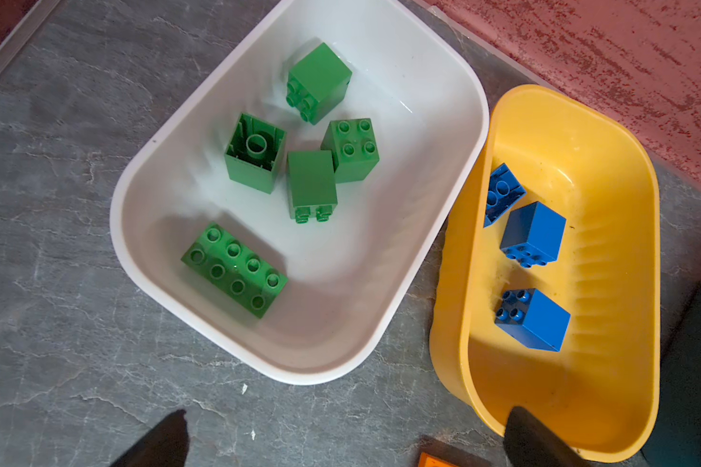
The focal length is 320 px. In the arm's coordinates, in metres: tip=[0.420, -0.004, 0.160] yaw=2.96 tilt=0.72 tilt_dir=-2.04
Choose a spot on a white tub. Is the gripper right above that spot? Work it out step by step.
White tub: pixel (117, 209)
Where the gripper would land: (306, 381)
Offset right in the picture ≈ -0.099 m
Offset up in the picture ≈ 0.083 m
Picture right, in the arm's axes = (cos(yaw), sin(yaw)) = (cos(2.96), sin(2.96)) = (-0.984, 0.181)
Picture up, in the arm's axes = (-sin(yaw), cos(yaw)) = (-0.181, -0.984)
Move = offset right · picture right + offset up · picture up = -0.099 · (-0.984, 0.181) + 0.083 · (-0.181, -0.984) = (0.082, -0.100) m
Goal = tip + move = (0.420, -0.004) + (0.082, -0.100) = (0.502, -0.104) m
Distance to move = √(0.082² + (-0.100)²) = 0.129 m
Lined up (within 0.02 m)? 0.129 ≥ 0.02, so no
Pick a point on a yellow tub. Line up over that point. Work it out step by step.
Yellow tub: pixel (615, 307)
Where the gripper would land: (306, 381)
Offset right in the picture ≈ 0.261 m
Offset up in the picture ≈ 0.038 m
Picture right, in the arm's axes = (cos(yaw), sin(yaw)) = (cos(2.96), sin(2.96)) = (-0.984, 0.181)
Picture up, in the arm's axes = (-sin(yaw), cos(yaw)) = (-0.181, -0.984)
Move = offset right · picture right + offset up · picture up = 0.261 · (-0.984, 0.181) + 0.038 · (-0.181, -0.984) = (-0.264, 0.010) m
Goal = tip + move = (0.420, -0.004) + (-0.264, 0.010) = (0.156, 0.006) m
Distance to move = √((-0.264)² + 0.010²) = 0.264 m
Lined up to begin with (within 0.02 m)? 0.264 ≥ 0.02, so no
